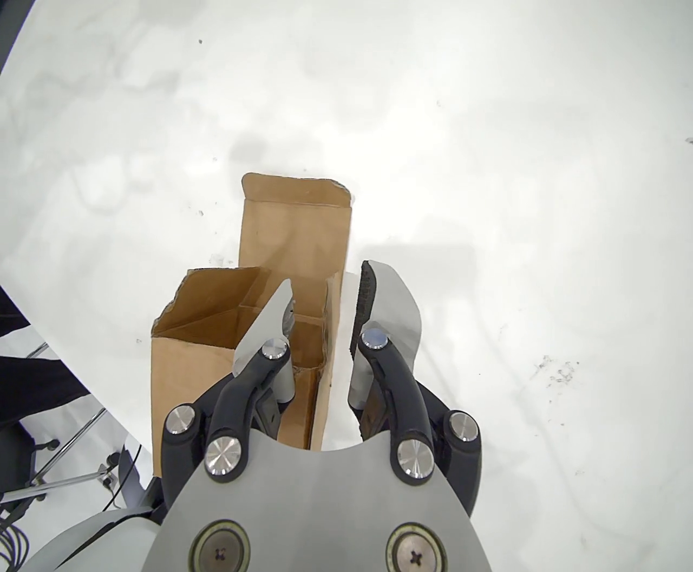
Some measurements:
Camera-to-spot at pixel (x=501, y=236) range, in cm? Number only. 15.9
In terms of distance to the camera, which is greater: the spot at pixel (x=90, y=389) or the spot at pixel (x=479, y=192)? spot at pixel (x=90, y=389)
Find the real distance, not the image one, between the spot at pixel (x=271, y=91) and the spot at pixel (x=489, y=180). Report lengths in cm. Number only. 16.0
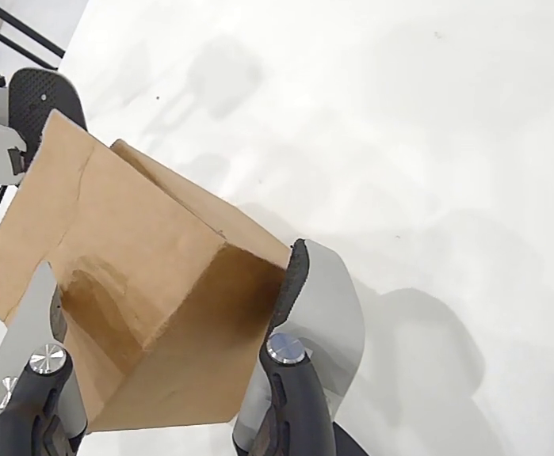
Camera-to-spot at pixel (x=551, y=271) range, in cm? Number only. 13.3
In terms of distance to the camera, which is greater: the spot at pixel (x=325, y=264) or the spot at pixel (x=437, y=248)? spot at pixel (x=437, y=248)
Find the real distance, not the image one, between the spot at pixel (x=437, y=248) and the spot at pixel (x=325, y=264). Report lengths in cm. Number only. 6.1
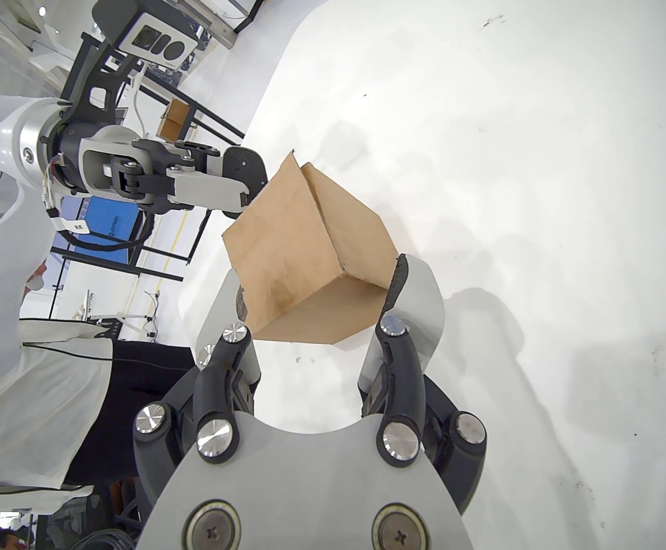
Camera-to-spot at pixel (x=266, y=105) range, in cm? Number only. 42.9
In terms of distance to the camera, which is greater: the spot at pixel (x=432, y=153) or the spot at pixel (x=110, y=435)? spot at pixel (x=110, y=435)
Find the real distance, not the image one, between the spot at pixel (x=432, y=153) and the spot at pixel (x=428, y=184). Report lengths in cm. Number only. 2.5
